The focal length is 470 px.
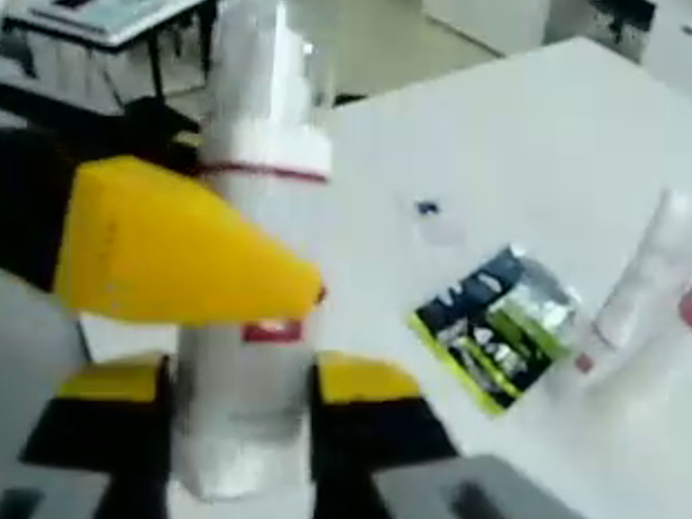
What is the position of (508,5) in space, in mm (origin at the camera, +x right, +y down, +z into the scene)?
(1055, -1423, 2389)

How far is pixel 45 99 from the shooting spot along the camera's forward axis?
109 mm

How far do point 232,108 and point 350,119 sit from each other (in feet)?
1.680

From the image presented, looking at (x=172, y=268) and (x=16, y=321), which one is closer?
(x=172, y=268)

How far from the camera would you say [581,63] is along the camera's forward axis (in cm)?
82.6

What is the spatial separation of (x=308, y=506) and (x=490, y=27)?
2920 millimetres

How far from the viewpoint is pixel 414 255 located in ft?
1.425

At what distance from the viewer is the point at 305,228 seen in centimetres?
9.8

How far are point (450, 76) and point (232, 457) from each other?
2.323 ft

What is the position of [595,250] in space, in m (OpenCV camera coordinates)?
(0.275, 0.006, 0.462)

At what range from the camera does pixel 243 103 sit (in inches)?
3.49

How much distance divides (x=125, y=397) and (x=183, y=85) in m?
2.163

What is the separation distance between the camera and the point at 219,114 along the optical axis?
90mm

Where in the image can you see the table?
[686, 174]

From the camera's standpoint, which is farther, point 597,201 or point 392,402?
point 597,201

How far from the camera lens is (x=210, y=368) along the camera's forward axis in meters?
0.101

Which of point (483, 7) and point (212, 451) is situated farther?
point (483, 7)

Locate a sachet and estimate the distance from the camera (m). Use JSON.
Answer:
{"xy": [501, 324], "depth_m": 0.386}

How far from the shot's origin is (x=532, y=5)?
7.515ft
